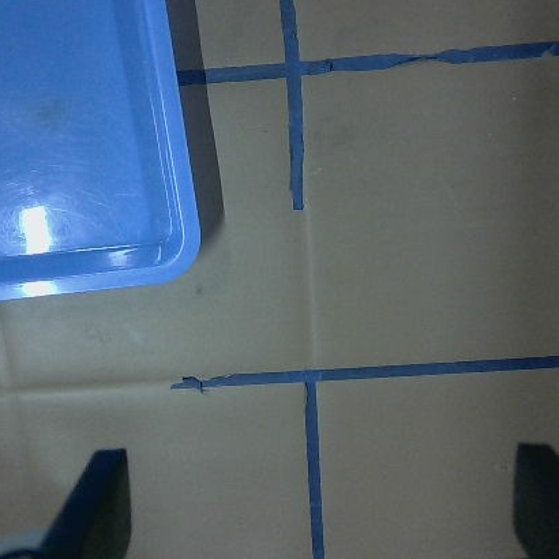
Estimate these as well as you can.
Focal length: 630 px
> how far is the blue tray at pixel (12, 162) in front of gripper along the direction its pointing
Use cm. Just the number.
31.7
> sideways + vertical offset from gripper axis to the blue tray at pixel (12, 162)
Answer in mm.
204 to the left, then 74 up
